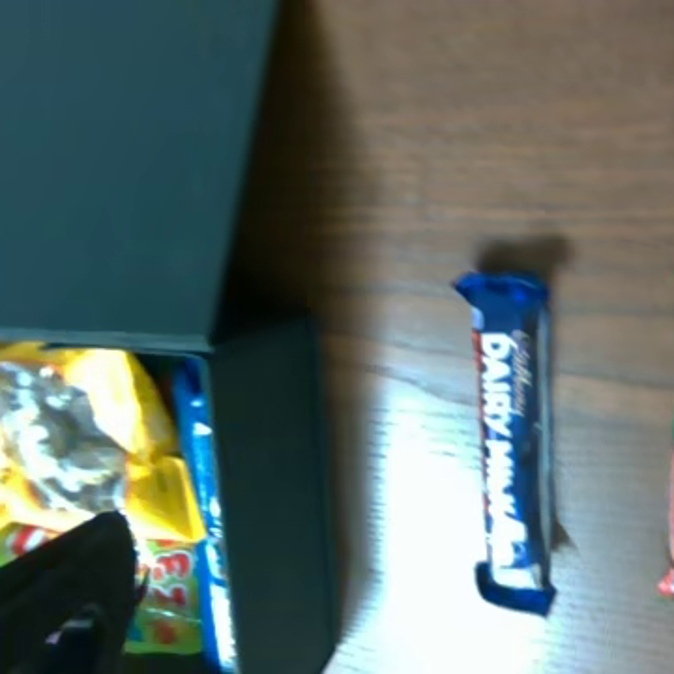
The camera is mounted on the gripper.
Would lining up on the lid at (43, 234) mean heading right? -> No
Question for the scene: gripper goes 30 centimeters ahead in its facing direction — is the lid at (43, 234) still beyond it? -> No
